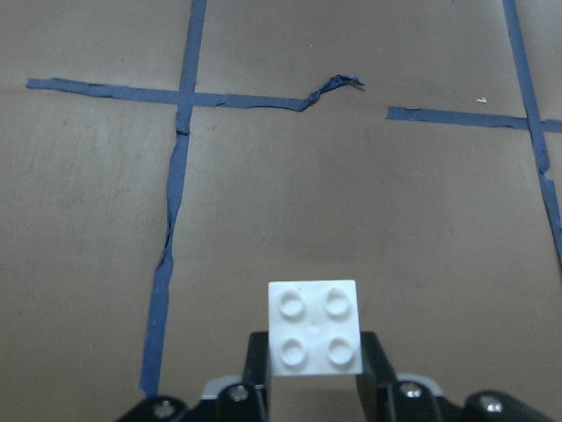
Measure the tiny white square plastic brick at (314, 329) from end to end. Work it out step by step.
Physical size ≈ 3.1 cm
Opposite edges: (313, 281), (315, 375)
Size in pixels = √((315 − 313)² + (375 − 281)²) = 94 px
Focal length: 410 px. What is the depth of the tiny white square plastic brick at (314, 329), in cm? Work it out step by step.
Distance from the camera = focal length × physical size / size in pixels = 410 × 3.1 / 94 = 13.5 cm
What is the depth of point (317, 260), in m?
0.237
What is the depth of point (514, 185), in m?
0.264
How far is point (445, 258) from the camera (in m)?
0.244
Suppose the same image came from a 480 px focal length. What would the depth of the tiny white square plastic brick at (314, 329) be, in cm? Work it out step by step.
Distance from the camera = focal length × physical size / size in pixels = 480 × 3.1 / 94 = 15.8 cm
